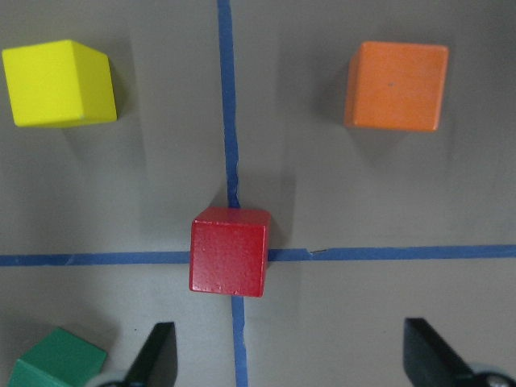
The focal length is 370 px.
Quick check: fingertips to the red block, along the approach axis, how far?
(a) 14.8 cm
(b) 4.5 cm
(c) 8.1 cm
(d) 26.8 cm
c
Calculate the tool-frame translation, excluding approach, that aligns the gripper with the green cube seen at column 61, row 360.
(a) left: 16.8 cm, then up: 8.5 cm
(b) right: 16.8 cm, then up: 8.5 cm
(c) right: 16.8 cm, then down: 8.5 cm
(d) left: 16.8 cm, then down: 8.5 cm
d
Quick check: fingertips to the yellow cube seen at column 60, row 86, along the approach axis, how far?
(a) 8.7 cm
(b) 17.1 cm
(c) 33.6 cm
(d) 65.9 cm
a
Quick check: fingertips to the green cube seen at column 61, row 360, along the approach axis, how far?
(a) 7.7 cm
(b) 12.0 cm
b
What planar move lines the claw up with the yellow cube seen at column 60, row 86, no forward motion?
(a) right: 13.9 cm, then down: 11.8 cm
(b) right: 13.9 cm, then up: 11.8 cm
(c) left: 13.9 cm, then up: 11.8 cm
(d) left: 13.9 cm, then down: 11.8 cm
c
